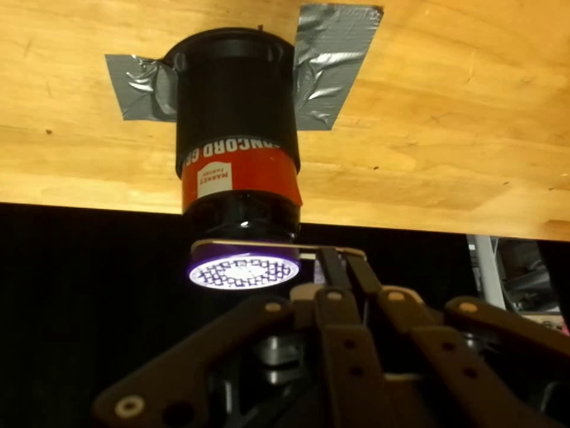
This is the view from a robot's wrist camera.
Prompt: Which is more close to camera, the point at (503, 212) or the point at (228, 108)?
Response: the point at (228, 108)

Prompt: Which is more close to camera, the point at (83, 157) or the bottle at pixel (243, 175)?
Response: the bottle at pixel (243, 175)

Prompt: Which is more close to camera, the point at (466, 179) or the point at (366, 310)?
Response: the point at (366, 310)

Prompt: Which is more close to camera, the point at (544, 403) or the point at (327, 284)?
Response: the point at (544, 403)

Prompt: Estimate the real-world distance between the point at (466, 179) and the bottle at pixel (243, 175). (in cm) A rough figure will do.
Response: 35 centimetres

